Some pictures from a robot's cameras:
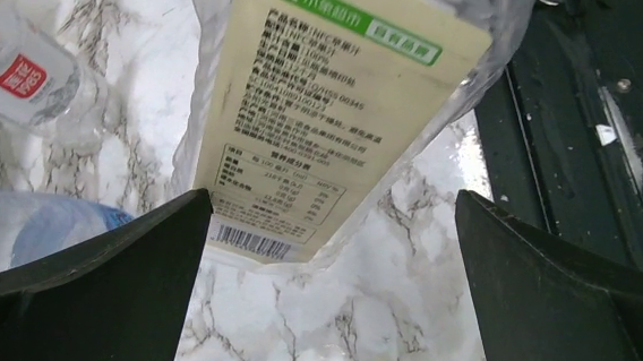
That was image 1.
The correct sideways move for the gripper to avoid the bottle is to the right.
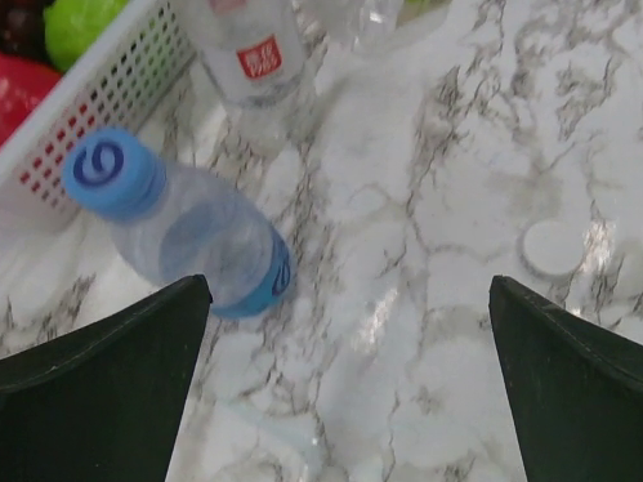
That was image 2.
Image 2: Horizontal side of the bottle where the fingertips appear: right
